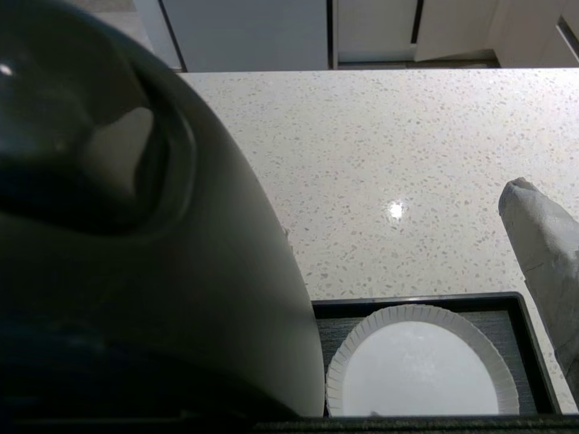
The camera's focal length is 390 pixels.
The point at (438, 100) or the point at (430, 380), farther from camera? Answer in a sentence.
The more distant is the point at (438, 100).

Depth-wise, which is further back, the point at (533, 77) or the point at (455, 191)? Tell me briefly.
The point at (533, 77), I'd say.

Who is nearer to the camera, the point at (357, 284) or the point at (316, 79)? Answer in a sentence.
The closer one is the point at (357, 284).

